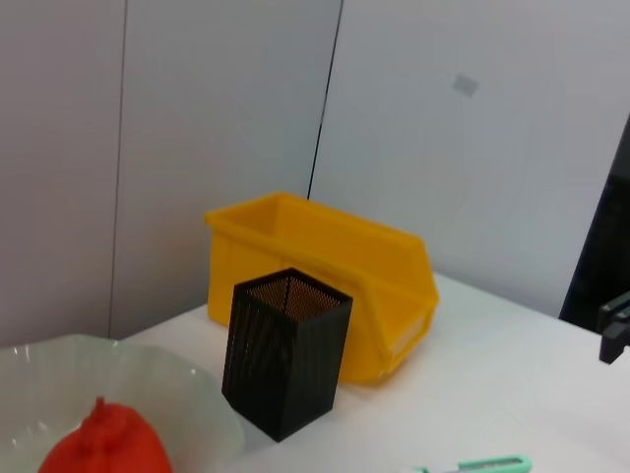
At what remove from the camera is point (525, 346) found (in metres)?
0.686

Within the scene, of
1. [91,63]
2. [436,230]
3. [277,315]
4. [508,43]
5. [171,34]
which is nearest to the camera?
[277,315]

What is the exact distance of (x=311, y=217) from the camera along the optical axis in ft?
2.189

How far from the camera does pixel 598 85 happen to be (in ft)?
2.384

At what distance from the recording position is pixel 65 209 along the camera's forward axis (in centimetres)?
52.8

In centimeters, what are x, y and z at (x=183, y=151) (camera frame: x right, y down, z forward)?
(-13.2, -9.3, 63.6)

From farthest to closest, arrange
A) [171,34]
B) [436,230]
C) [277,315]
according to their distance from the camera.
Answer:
[436,230] → [171,34] → [277,315]

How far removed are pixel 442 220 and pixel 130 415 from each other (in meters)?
0.574

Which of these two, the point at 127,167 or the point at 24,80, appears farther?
the point at 127,167

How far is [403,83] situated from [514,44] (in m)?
0.148

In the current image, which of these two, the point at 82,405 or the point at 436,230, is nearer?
the point at 82,405

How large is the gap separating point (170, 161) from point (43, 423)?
11.28 inches

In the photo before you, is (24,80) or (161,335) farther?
(161,335)

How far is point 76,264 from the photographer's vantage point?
0.558 metres

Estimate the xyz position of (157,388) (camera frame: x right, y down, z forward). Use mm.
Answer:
(-115, 114, 457)

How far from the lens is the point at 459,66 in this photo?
2.578 feet

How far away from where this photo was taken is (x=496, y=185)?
2.646 ft

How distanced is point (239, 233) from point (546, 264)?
1.496 feet

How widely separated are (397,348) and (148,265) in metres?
0.280

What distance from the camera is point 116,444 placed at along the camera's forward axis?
14.17 inches

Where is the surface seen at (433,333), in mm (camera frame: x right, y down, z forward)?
(142, 108, 681)

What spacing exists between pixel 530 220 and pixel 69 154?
57.6 cm

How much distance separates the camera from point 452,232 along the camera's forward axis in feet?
2.791
